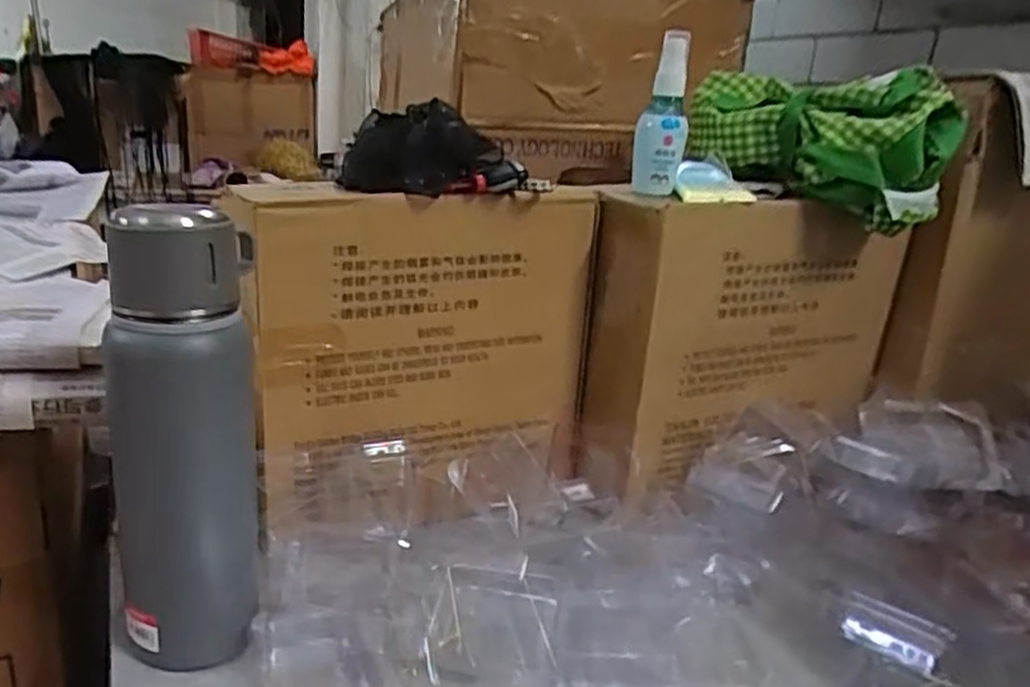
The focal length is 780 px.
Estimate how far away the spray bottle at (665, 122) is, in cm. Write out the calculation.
Endpoints: (674, 29), (653, 196)
Actual size ≈ 13.1 cm
Size in the image = √((674 - 653)² + (196 - 29)²) = 168 px
Distance from the camera = focal length · actual size / size in the image = 780 · 13.1 / 168 = 60.8 cm
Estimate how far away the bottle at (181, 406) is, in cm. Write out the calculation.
Endpoints: (172, 202), (189, 670)
Actual size ≈ 27.6 cm
Size in the image = √((189 - 172)² + (670 - 202)²) = 468 px
Distance from the camera = focal length · actual size / size in the image = 780 · 27.6 / 468 = 46.0 cm
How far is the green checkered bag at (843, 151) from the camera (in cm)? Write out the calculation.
Endpoints: (698, 84), (944, 172)
Actual size ≈ 21.4 cm
Size in the image = √((944 - 698)² + (172 - 84)²) = 261 px
Distance from the camera = focal length · actual size / size in the image = 780 · 21.4 / 261 = 64.0 cm
